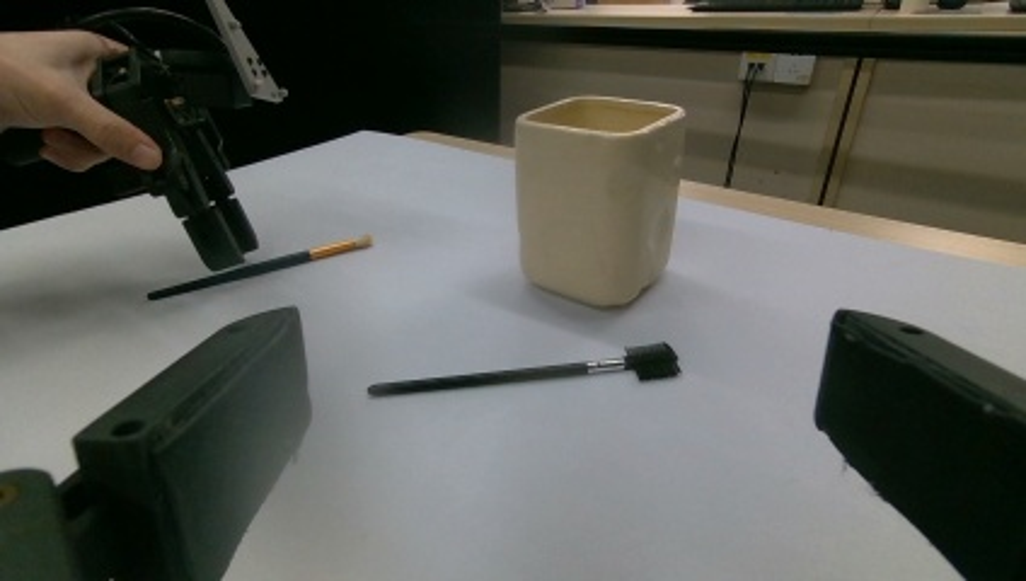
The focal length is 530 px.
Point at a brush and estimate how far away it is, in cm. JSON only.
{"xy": [649, 359], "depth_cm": 27.9}
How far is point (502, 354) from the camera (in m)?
0.295
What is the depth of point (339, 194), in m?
0.524
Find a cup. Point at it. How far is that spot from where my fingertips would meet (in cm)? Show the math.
Where the fingertips would meet: at (553, 319), depth ≈ 11.2 cm
Cup: at (601, 144), depth ≈ 27.0 cm
Forward = object depth - fingertip depth = 27.0 - 11.2 = 15.8 cm
Right of the fingertips ≈ 3.7 cm
Down from the fingertips ≈ -8.1 cm
Distance = √(forward² + right² + down²) = √(15.8² + 3.7² + (-8.1)²) = 18.1 cm
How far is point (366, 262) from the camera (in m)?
0.397
